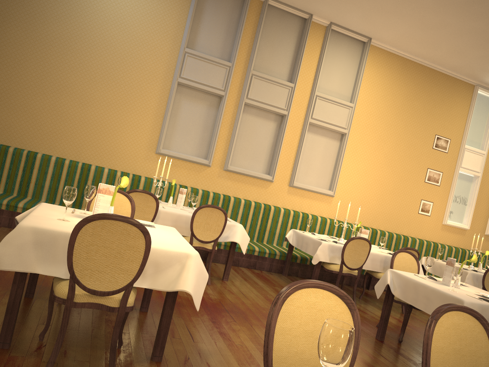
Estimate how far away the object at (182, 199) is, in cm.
566.0
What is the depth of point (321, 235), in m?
6.707
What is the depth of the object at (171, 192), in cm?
577.8
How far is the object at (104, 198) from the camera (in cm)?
318.4
